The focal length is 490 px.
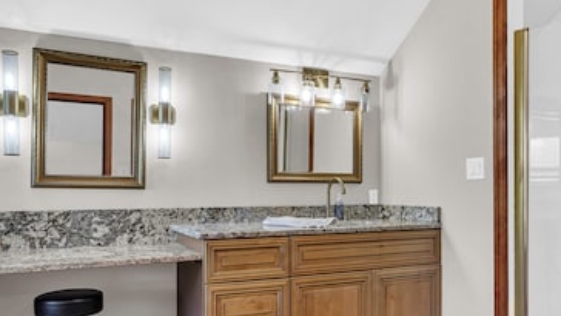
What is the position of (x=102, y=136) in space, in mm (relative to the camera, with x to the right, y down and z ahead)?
(-1041, -121, 2889)

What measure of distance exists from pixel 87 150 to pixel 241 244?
1083mm

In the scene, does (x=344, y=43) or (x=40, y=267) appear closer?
(x=40, y=267)

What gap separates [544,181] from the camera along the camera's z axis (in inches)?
101

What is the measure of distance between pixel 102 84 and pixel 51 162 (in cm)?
54

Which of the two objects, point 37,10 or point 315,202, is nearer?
point 37,10

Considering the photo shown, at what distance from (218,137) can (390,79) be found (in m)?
1.38

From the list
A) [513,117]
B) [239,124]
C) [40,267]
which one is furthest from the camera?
[239,124]

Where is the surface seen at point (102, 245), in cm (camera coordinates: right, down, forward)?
(-103, 51, 282)

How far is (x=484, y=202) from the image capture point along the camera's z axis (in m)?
2.78

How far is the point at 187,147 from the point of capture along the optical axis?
310 centimetres

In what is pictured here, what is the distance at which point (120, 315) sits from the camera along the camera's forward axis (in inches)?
113

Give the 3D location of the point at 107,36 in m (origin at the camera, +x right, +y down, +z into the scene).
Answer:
(-1.01, -0.70, 2.91)

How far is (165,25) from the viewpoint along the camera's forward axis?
296 cm

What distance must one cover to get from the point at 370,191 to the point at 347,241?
926mm

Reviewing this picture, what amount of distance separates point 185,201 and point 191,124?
19.3 inches

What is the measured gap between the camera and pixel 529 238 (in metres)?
2.58

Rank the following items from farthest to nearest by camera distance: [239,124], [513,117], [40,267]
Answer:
[239,124] > [513,117] > [40,267]

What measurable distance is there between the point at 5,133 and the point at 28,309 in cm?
96

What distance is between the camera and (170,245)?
285 centimetres

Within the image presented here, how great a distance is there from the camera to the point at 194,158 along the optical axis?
123 inches

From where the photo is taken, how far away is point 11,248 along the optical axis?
2633mm

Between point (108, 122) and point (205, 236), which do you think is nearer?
point (205, 236)
